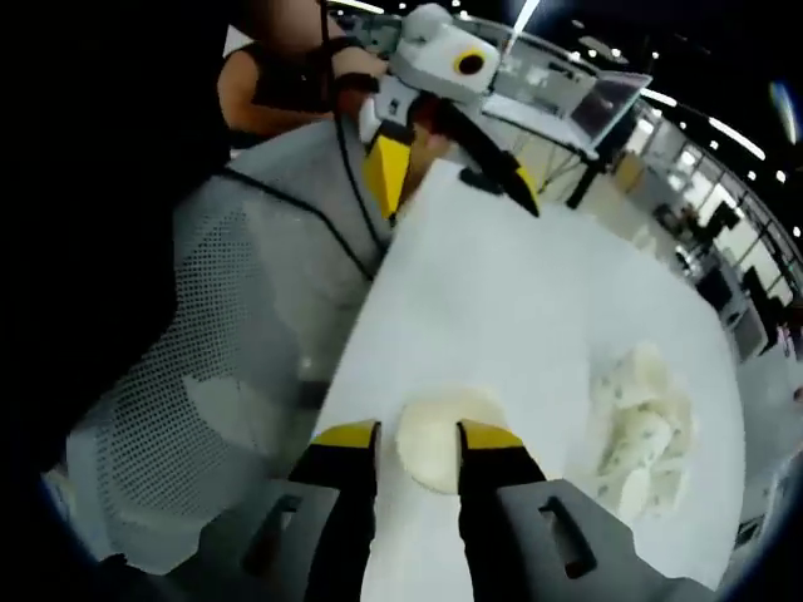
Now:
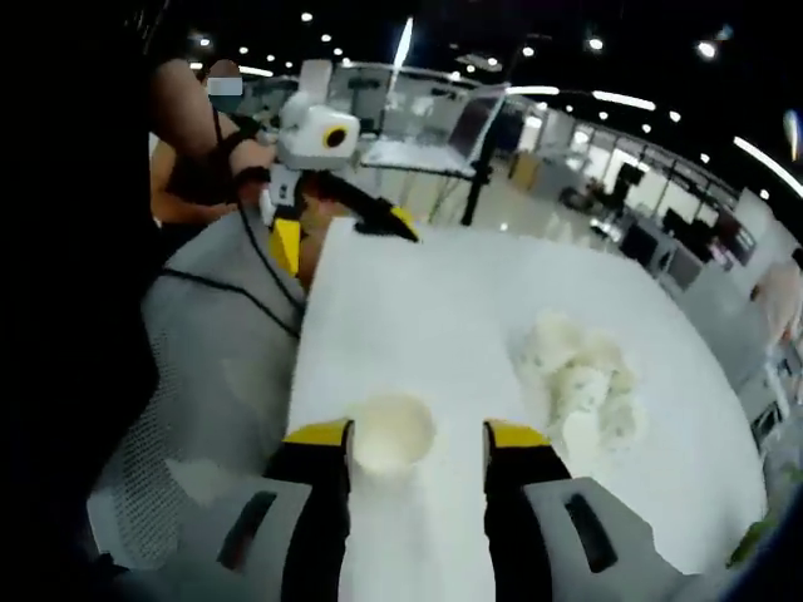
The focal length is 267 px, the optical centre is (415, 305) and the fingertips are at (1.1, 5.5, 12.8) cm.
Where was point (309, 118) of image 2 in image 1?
[441, 34]
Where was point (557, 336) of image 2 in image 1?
[647, 373]
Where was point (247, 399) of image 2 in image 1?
[297, 328]
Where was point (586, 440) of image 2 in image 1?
[635, 501]
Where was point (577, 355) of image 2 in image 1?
[656, 400]
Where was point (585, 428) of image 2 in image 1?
[639, 488]
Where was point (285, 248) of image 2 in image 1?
[384, 173]
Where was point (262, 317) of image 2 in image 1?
[335, 246]
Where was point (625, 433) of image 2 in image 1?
[660, 502]
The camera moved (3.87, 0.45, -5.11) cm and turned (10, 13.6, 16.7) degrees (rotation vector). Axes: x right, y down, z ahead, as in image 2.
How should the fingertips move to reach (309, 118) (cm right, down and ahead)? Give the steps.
In image 1: (441, 34)
Lens distortion: too large to triangulate
Estimated depth ≈ 18.3 cm
Right of the camera ≈ -9.6 cm
Down from the camera ≈ -16.9 cm
From the fingertips = (right, down, depth) - fingertips = (-9.6, -16.9, 18.3) - (1.1, 5.5, 12.8) = (-10.7, -22.4, 5.5) cm
Is that point where the fingertips would close? no
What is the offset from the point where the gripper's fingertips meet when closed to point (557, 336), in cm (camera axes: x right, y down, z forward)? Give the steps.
In image 1: (647, 373)
Lens distortion: too large to triangulate
Estimated depth ≈ 29.4 cm
Right of the camera ≈ 17.5 cm
Down from the camera ≈ 3.9 cm
From the fingertips = (right, down, depth) - fingertips = (17.5, 3.9, 29.4) - (1.1, 5.5, 12.8) = (16.4, -1.6, 16.6) cm
Is that point where the fingertips would close? no
